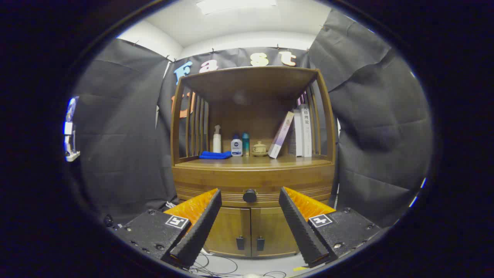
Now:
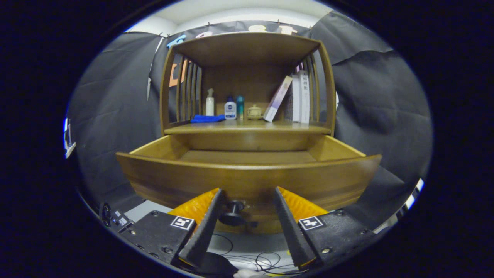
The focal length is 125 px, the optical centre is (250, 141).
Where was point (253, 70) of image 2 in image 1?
[257, 105]
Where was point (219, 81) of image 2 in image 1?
[225, 116]
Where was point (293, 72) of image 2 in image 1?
[294, 106]
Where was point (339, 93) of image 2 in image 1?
[340, 120]
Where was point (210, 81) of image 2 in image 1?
[217, 116]
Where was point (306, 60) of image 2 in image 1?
[306, 92]
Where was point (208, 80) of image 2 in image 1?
[214, 116]
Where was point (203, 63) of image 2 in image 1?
[209, 98]
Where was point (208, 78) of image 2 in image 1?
[215, 113]
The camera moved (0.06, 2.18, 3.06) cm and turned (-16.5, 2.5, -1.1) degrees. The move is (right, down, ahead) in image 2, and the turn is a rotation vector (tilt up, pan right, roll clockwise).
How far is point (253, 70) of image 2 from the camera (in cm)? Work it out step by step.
Same point in image 1: (257, 105)
Lens distortion: too large to triangulate
Depth ≈ 58.8 cm
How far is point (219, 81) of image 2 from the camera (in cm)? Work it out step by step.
Same point in image 1: (225, 116)
Lens distortion: too large to triangulate
Depth ≈ 61.0 cm
